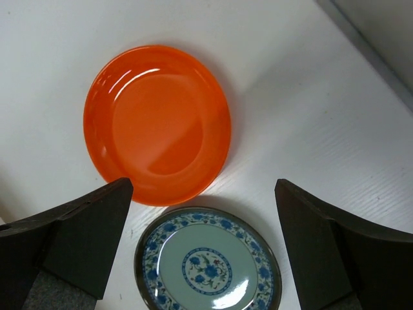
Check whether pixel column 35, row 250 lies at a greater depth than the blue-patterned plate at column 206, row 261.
no
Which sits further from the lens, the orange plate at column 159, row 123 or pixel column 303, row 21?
the orange plate at column 159, row 123
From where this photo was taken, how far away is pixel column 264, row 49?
approx. 21.9 centimetres
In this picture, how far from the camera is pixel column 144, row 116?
approx. 24.8 centimetres
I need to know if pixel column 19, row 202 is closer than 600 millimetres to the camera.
yes
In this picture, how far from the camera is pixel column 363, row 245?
approx. 6.3 centimetres
